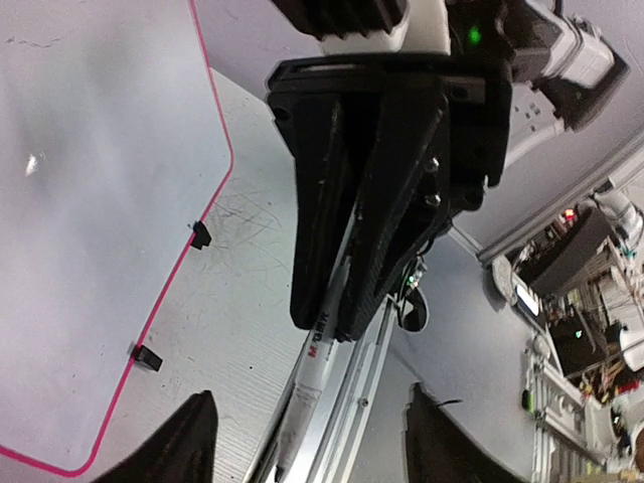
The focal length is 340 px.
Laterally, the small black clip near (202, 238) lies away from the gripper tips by one hundred twenty-nine millimetres left.
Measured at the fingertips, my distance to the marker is fifteen millimetres.
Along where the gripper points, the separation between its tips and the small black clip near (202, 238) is two hundred eighty millimetres.
